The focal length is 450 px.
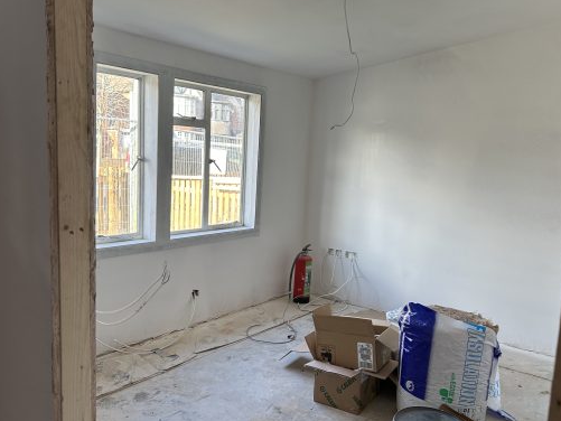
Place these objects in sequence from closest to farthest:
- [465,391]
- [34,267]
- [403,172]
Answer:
[34,267] < [465,391] < [403,172]

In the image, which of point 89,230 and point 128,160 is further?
point 128,160

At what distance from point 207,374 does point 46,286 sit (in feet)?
7.82

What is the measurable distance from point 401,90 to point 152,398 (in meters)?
3.48

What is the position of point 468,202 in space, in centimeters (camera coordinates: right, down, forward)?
(174, -8, 410)

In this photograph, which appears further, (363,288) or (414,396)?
(363,288)

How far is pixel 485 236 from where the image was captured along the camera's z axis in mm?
4023

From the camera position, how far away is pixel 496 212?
156 inches

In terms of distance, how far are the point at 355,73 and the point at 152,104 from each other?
7.29 ft

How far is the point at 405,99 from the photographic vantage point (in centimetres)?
442

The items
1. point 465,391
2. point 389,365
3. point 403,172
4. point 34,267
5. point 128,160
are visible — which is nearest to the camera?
point 34,267

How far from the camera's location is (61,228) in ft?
3.28

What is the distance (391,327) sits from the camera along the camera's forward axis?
3069mm

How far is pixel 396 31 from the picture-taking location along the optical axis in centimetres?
361

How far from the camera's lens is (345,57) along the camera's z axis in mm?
4291

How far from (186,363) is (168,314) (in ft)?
1.98

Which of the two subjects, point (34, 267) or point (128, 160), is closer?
point (34, 267)

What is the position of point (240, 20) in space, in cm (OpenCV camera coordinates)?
(-28, -133, 322)

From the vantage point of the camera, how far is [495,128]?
12.8ft

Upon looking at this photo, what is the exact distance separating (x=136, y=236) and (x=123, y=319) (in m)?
0.65

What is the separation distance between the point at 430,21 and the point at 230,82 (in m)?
1.76

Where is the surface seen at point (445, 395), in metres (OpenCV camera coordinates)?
(0.90, 1.02, 2.43)

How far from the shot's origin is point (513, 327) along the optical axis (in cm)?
389
